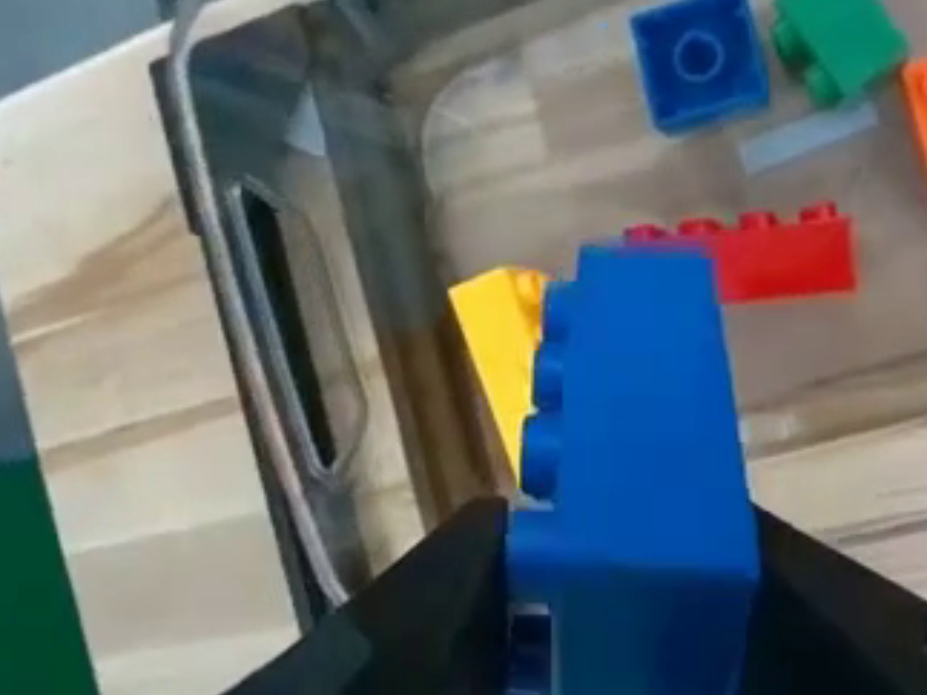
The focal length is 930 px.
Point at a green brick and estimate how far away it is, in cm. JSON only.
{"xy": [839, 44], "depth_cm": 23.3}
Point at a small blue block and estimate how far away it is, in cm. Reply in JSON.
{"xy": [698, 33], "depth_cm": 25.0}
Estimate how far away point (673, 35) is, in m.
0.26
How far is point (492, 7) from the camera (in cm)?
29.7
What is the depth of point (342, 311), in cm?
31.4
